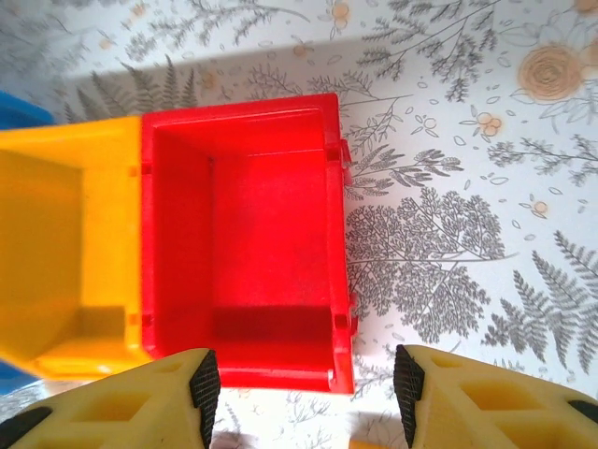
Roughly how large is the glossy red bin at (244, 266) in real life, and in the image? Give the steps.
Real size ≈ 17.6 cm
Edges: (249, 103), (249, 386)
Size in pixels = 386 - 103 = 283 px
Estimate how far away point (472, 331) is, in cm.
25.0
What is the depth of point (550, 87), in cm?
24.9
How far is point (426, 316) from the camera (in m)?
0.26
